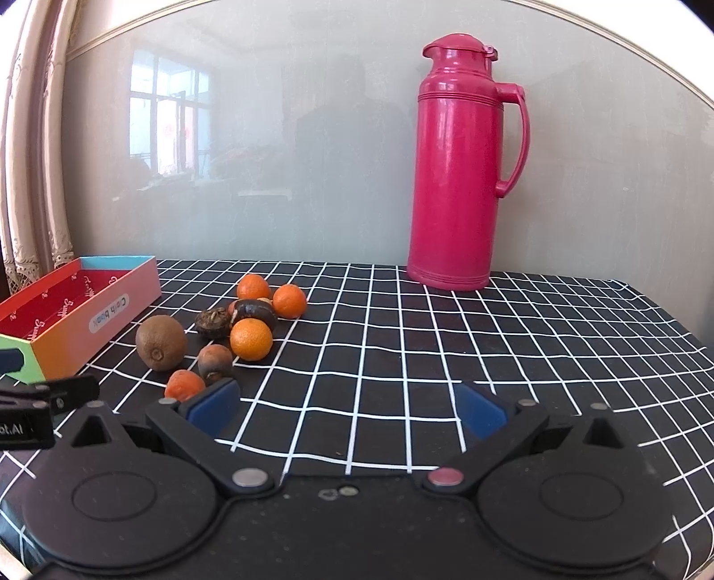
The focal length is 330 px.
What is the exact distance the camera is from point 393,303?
42.4cm

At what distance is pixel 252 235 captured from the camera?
59.0cm

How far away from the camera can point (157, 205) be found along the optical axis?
0.578m

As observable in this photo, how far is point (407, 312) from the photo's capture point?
399 millimetres

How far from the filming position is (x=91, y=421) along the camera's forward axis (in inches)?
2.52

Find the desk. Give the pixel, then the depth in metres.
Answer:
(446,338), 0.345 metres

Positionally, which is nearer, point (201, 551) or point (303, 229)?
point (201, 551)

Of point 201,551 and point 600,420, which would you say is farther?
point 600,420

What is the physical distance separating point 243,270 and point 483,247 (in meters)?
0.375

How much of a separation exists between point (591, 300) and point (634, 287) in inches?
10.50

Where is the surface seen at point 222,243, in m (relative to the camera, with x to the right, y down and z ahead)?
(-0.244, -0.116, 0.600)

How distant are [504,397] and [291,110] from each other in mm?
531

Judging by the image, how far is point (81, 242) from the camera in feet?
2.034

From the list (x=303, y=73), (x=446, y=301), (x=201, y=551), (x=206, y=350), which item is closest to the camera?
(x=201, y=551)

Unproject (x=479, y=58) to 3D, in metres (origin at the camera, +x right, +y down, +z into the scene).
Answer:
(0.184, -0.345, 0.347)

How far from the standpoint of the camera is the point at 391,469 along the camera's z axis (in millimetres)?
194

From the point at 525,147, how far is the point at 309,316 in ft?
1.194

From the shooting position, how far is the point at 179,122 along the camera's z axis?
51.0cm
